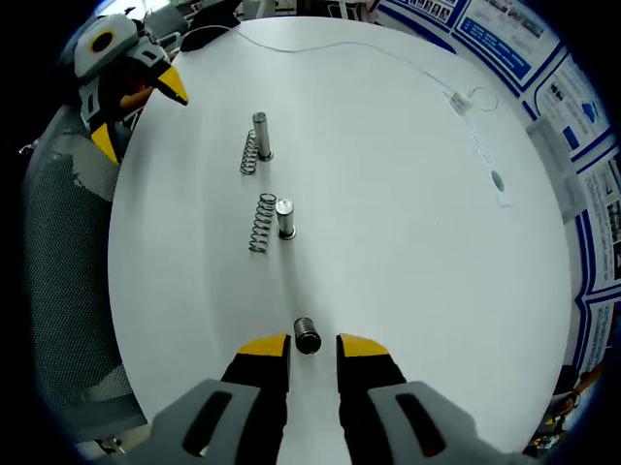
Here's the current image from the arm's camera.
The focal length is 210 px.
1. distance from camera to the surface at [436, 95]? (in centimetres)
27.8 centimetres.
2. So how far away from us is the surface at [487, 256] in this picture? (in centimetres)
20.4 centimetres.
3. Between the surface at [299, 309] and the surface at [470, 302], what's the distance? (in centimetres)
20.3 centimetres.
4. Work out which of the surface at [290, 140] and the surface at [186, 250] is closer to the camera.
The surface at [186, 250].
